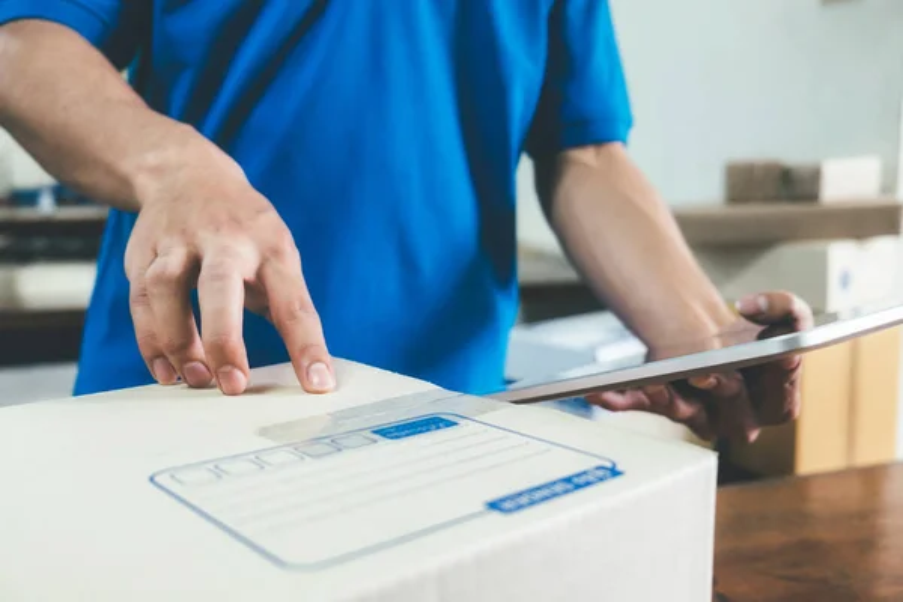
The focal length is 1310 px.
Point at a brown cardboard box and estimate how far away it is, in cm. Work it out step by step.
Pixel: (836, 413)
Opposite edges: (765, 474), (899, 354)
Span in the image = √((899 − 765)² + (474 − 354)²) = 180 px
Actual span ≈ 24.4 cm
Distance = focal length × actual span / span in the image = 1310 × 24.4 / 180 = 177.6 cm
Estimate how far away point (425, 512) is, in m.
0.690
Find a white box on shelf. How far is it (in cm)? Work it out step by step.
Pixel: (810, 271)
Opposite edges: (703, 268), (897, 273)
Span in the image = √((897 − 703)² + (273 − 268)²) = 194 px
Actual span ≈ 26.1 cm
Distance = focal length × actual span / span in the image = 1310 × 26.1 / 194 = 176.2 cm
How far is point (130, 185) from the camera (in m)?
0.867
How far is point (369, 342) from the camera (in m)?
0.997
